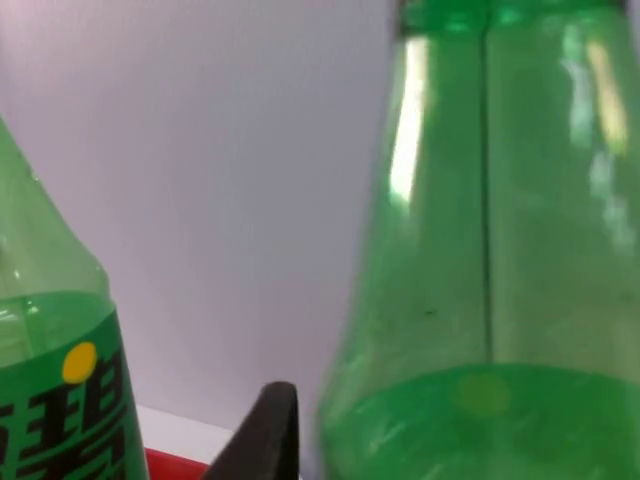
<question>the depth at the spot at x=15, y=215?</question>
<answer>16.4 centimeters</answer>
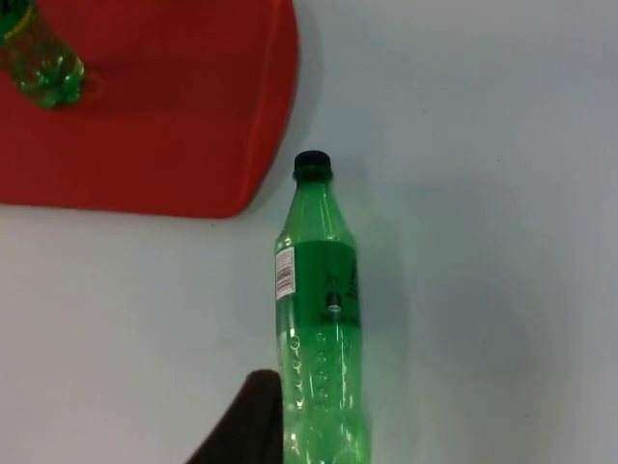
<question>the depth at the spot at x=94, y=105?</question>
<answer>56.8 centimeters</answer>
